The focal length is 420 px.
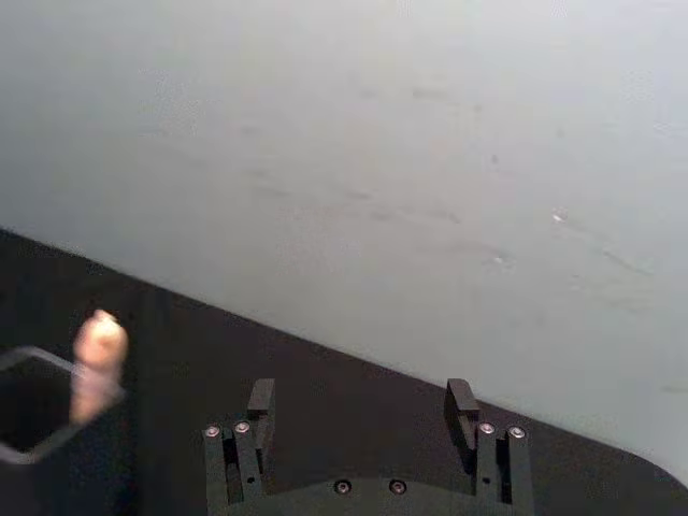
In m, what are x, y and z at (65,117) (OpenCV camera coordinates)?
(-0.345, -0.176, 0.523)

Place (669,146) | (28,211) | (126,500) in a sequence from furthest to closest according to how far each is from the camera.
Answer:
1. (28,211)
2. (669,146)
3. (126,500)

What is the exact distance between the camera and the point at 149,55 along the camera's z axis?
457mm

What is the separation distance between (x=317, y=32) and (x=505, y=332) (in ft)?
1.116

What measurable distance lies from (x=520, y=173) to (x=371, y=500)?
33.9cm

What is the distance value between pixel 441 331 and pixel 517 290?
0.288ft

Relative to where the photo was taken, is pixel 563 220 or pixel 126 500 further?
pixel 563 220

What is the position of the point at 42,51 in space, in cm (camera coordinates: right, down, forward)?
(-35.9, -24.9, 50.3)

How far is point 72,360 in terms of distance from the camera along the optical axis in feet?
1.282

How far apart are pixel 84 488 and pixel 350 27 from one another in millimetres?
388

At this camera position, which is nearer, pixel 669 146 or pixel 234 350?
pixel 669 146

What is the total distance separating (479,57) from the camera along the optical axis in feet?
1.159

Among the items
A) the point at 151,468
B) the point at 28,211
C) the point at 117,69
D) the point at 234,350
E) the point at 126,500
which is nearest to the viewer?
the point at 126,500

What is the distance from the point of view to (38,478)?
168mm

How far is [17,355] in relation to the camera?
20.7cm

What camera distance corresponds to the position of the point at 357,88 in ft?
1.297

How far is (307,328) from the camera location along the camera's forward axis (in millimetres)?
497

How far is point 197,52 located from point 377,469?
437 mm

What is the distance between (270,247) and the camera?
481 millimetres

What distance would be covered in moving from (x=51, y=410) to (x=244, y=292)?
29.7 cm

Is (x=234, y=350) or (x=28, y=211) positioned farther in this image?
(x=28, y=211)

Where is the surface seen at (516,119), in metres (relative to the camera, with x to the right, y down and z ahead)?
(0.149, -0.118, 0.358)

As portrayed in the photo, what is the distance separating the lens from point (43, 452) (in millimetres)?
169
